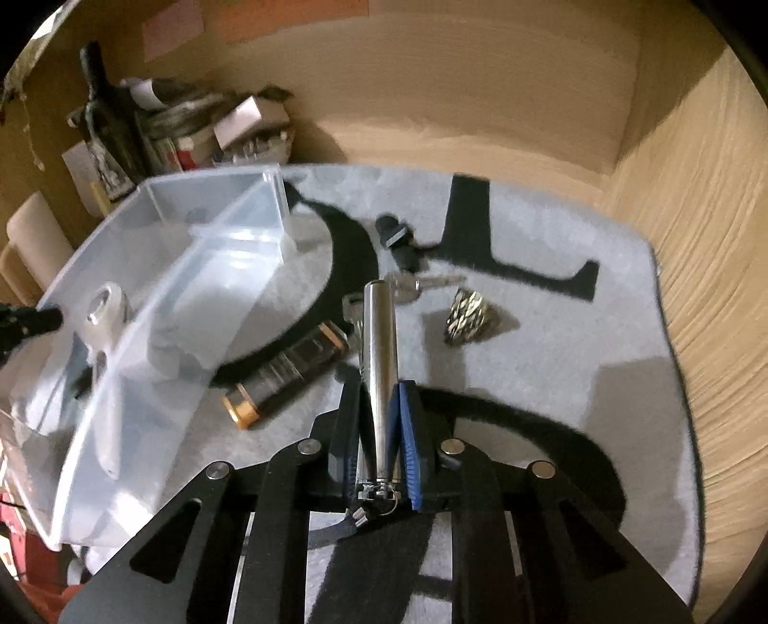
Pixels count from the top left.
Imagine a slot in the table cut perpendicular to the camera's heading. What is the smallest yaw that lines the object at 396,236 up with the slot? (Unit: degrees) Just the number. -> 67
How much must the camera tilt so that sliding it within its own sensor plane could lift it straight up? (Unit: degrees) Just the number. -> 52
